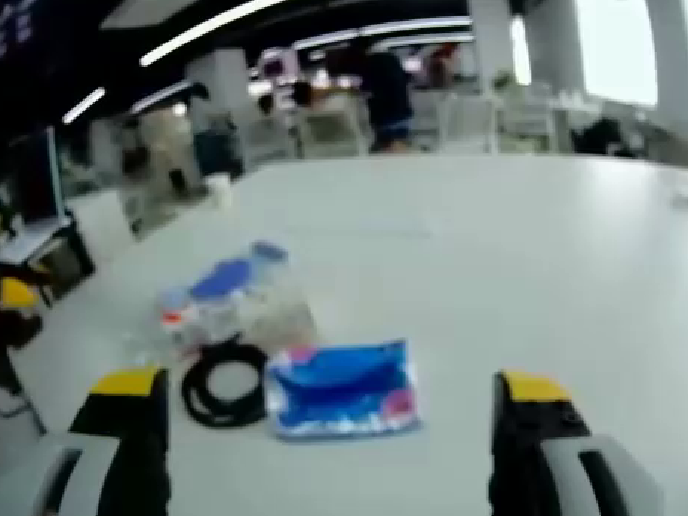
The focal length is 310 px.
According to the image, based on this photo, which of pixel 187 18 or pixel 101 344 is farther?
pixel 187 18

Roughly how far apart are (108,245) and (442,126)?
2429 mm

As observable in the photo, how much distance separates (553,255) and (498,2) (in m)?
5.802

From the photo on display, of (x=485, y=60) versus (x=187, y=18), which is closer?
(x=187, y=18)

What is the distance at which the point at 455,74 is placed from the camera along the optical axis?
4.527 m

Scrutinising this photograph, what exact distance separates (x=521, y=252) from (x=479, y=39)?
5530 mm

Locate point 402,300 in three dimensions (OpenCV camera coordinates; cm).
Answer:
(7.6, 5.5, 40.1)

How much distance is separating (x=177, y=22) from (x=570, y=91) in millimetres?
5674

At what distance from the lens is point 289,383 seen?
0.275 meters

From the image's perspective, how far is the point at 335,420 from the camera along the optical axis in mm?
253

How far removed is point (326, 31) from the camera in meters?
4.629

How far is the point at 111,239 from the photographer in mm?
1718

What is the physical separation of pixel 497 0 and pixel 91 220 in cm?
627.3

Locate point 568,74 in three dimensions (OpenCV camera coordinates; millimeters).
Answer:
(3283, -2511, 3064)

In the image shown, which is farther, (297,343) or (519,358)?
(297,343)

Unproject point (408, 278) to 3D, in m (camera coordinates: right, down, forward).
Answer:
(0.091, 0.029, 0.439)

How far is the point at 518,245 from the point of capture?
45.9cm

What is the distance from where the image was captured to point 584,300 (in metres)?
0.321

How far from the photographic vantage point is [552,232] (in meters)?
0.473

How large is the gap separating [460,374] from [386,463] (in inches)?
4.58

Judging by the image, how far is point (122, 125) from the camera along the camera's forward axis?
152.58 inches

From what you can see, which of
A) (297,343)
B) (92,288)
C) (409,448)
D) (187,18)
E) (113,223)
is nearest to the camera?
(409,448)

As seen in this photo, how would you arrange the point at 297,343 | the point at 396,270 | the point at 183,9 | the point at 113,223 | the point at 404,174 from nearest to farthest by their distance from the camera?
the point at 297,343, the point at 396,270, the point at 404,174, the point at 113,223, the point at 183,9
